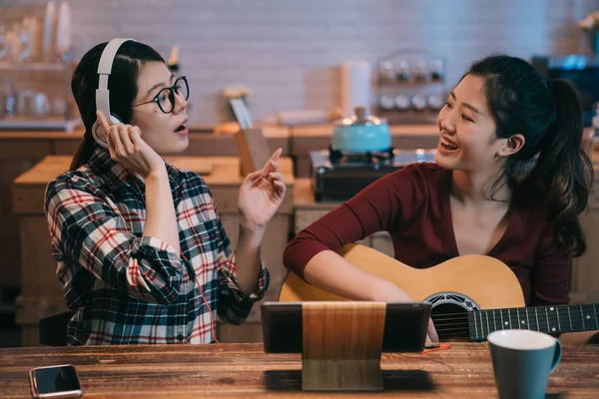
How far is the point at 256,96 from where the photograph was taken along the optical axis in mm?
5387

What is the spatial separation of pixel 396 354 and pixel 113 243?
2.10ft

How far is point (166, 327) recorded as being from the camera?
191cm

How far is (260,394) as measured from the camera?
139cm

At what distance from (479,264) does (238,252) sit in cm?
59

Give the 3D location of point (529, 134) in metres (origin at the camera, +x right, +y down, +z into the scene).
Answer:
(0.58, -0.17, 2.07)

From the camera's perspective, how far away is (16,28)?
502 cm

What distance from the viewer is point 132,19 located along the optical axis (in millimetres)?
5266

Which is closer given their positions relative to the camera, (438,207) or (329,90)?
(438,207)

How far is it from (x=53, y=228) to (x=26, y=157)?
2.98 m

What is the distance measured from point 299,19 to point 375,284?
12.1ft

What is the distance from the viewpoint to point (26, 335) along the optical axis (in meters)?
3.47

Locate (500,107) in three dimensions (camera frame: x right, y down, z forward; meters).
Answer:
(0.50, -0.23, 2.03)

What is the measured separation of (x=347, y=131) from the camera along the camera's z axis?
11.0ft

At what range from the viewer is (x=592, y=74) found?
486cm

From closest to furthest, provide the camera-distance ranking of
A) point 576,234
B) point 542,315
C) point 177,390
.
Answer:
point 177,390 < point 542,315 < point 576,234

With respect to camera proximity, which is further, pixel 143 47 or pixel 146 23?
pixel 146 23

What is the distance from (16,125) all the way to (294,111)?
1736mm

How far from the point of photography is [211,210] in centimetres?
208

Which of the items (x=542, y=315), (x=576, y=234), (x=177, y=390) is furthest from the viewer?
(x=576, y=234)

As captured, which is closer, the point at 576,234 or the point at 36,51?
the point at 576,234

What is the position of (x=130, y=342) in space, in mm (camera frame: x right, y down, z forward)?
(-388, 329, 1875)

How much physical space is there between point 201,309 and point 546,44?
13.7 ft
